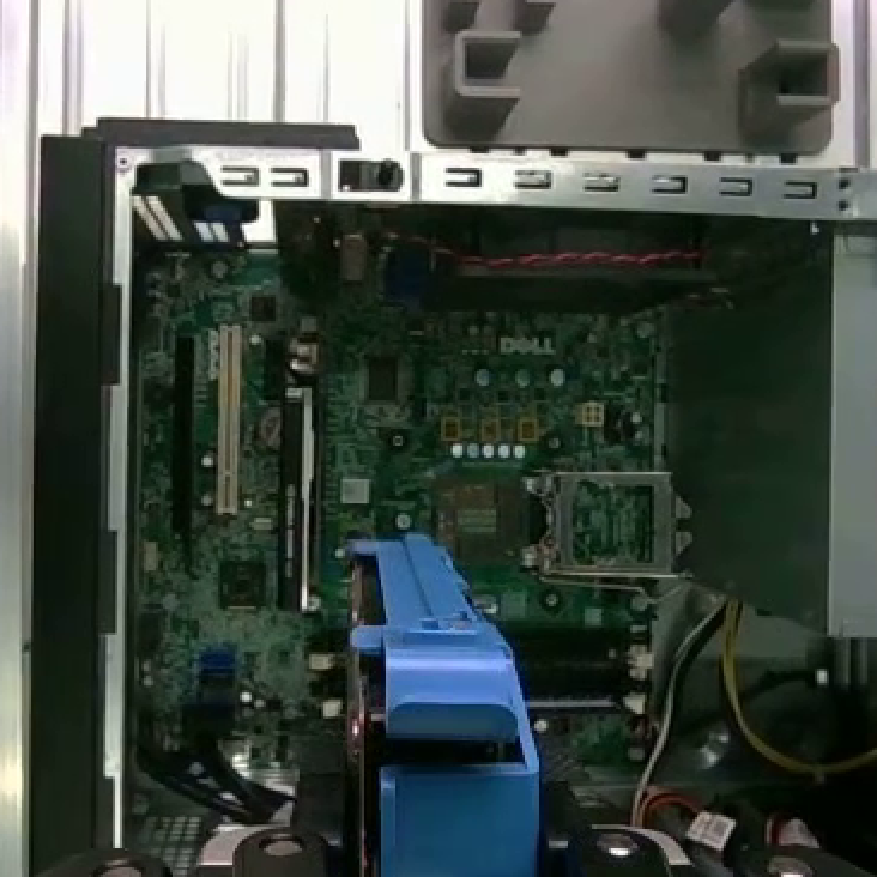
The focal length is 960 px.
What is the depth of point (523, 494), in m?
0.453
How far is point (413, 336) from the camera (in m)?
0.451
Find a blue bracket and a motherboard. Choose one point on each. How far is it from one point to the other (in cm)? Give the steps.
Blue bracket: pixel (458, 813), depth ≈ 12.5 cm
Motherboard: pixel (305, 430), depth ≈ 43.4 cm
Difference in the image plane ≈ 6.2 cm
Depth difference = 43.4 - 12.5 = 30.9 cm
Total distance = sqrt(difference in the image plane^2 + depth difference^2) = sqrt(6.2^2 + 30.9^2) = 31.5 cm
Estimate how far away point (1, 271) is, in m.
0.457
